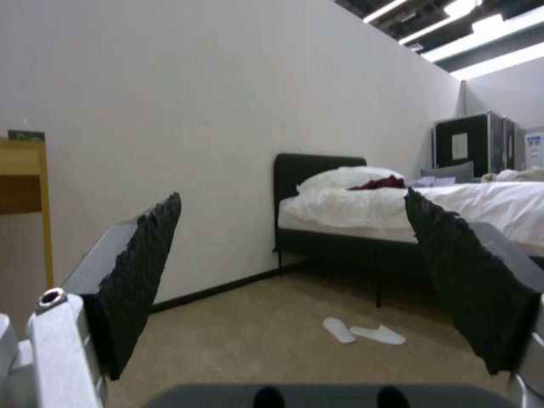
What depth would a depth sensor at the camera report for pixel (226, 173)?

209 cm.

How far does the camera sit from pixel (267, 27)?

230 cm.

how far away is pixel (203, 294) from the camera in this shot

197 cm.

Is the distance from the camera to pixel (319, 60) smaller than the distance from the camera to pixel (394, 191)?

No.

